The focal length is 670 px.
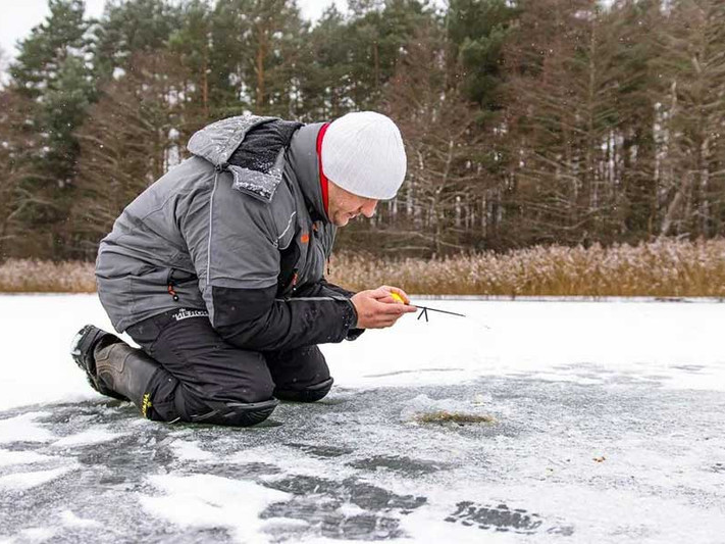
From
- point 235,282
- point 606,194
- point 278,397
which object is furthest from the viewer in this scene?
point 606,194

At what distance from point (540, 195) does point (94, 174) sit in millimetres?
12765

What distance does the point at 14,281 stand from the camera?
11572 millimetres

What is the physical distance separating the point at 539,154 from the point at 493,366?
15.0 m

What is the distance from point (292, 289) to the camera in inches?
87.5

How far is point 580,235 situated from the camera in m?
15.8

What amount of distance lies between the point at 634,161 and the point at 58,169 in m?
17.9

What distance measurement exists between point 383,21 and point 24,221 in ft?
42.5

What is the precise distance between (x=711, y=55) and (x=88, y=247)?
1924 centimetres

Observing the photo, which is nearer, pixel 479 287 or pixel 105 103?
pixel 479 287

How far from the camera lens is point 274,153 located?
1946mm

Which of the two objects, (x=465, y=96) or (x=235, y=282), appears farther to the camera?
(x=465, y=96)

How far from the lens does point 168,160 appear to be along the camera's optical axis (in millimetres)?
19419

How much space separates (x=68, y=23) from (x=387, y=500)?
27619 mm

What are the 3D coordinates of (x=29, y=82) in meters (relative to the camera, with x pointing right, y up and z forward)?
(-11.86, 6.75, 24.19)

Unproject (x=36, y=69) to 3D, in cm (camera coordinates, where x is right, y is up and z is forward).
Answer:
(-1172, 725, 2442)

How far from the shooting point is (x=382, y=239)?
1724 centimetres

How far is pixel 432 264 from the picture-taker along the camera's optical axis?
9.81 m

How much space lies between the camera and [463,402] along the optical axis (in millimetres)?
2327

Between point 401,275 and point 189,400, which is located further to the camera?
point 401,275

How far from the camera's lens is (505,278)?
8714 millimetres

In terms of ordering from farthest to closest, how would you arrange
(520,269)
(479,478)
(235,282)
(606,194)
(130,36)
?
1. (130,36)
2. (606,194)
3. (520,269)
4. (235,282)
5. (479,478)

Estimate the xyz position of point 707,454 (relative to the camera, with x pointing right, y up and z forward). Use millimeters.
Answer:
(861, -456, 1671)
